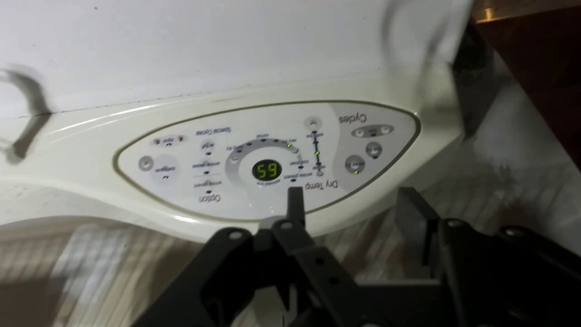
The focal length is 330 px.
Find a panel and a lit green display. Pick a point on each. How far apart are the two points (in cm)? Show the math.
Panel: at (254, 204), depth ~ 38.1 cm
Lit green display: at (266, 170), depth ~ 38.3 cm
Gap in the image plane ~ 4.2 cm
Depth gap = 38.3 - 38.1 = 0.2 cm
Straight-line distance = sqrt(gap in the image plane**2 + depth gap**2) = sqrt(4.2**2 + 0.2**2) = 4.2 cm
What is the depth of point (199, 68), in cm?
37.5
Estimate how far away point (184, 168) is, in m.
0.388
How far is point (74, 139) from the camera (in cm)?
40.3
